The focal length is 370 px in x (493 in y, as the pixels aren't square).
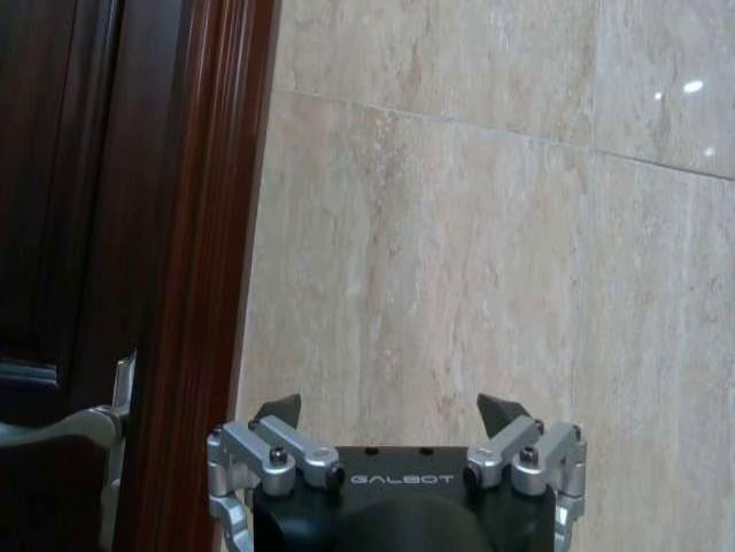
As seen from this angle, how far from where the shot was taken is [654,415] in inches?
11.83

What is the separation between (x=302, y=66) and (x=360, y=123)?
59 millimetres

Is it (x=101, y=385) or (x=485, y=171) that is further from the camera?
(x=101, y=385)

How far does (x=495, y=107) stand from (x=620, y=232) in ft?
0.426

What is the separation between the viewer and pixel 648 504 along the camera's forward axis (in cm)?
29.7

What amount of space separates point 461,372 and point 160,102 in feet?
1.188

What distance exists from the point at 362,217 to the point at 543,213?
0.149m

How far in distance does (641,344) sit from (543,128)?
6.12 inches

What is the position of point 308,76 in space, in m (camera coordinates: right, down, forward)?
(-0.051, -0.125, 0.300)

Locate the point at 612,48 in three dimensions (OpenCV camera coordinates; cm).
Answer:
(20.5, -14.9, 31.2)

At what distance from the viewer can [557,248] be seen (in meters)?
0.303

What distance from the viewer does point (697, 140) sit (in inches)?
12.31

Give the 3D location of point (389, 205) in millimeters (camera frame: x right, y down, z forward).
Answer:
(15, -47, 298)

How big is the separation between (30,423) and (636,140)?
1.947 ft

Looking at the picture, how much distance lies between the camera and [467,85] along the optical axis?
305mm

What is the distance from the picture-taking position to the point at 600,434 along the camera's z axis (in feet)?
0.978

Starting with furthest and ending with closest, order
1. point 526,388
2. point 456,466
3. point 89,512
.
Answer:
1. point 89,512
2. point 526,388
3. point 456,466

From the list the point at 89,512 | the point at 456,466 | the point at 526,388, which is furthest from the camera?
the point at 89,512

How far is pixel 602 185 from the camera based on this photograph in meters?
0.307

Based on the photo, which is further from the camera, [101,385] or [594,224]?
[101,385]

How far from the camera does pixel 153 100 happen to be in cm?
38.4

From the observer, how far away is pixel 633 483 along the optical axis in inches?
11.70

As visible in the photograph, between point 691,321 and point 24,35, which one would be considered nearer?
point 691,321
